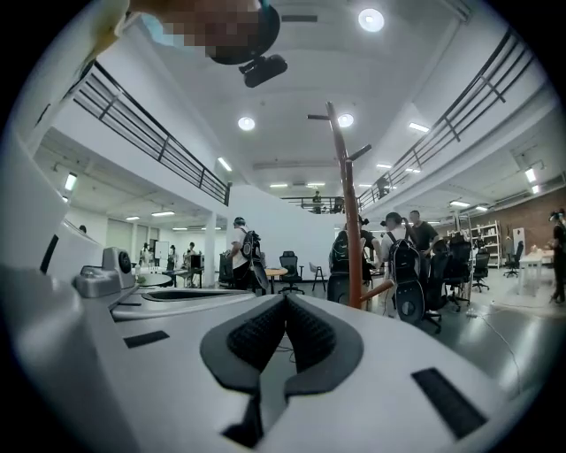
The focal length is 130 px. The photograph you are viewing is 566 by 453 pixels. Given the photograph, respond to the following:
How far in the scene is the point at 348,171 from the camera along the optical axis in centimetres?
37.3

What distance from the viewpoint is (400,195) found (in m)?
3.337

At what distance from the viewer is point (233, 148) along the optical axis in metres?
5.562

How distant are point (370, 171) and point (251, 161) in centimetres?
667.9

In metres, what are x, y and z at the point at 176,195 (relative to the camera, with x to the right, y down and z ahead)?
(-2.760, -0.831, 2.760)

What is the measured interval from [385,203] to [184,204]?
21.766 ft

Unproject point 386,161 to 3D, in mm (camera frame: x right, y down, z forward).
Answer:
(5104, -3470, 5514)

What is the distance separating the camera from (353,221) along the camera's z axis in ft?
1.163

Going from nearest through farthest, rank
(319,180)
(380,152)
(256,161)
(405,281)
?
(405,281) → (380,152) → (256,161) → (319,180)

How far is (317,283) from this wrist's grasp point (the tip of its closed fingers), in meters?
4.621

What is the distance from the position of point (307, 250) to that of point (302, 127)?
489.9 cm

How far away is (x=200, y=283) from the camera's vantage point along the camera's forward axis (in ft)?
11.546

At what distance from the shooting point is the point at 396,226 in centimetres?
131.7

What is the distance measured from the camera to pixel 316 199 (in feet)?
22.391

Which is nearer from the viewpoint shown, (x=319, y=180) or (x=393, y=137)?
(x=393, y=137)

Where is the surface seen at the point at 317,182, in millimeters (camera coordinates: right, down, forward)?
(2127, -3223, 8912)

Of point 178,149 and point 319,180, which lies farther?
point 319,180

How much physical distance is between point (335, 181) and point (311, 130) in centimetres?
454.8

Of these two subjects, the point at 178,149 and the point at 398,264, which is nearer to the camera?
the point at 398,264

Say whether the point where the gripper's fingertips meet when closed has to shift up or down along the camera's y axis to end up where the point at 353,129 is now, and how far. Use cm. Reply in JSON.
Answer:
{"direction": "up", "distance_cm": 403.1}

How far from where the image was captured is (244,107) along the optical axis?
360.2 centimetres

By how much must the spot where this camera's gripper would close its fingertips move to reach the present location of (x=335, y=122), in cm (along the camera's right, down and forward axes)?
(19.8, -46.7, 31.6)

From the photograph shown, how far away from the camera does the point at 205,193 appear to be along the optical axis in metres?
3.833

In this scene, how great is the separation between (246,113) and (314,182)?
6.175 meters

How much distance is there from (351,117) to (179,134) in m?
5.075

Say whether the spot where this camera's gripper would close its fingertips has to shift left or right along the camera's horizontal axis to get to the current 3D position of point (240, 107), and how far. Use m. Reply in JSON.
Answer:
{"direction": "left", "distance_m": 1.575}

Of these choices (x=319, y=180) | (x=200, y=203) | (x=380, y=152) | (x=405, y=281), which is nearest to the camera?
(x=405, y=281)
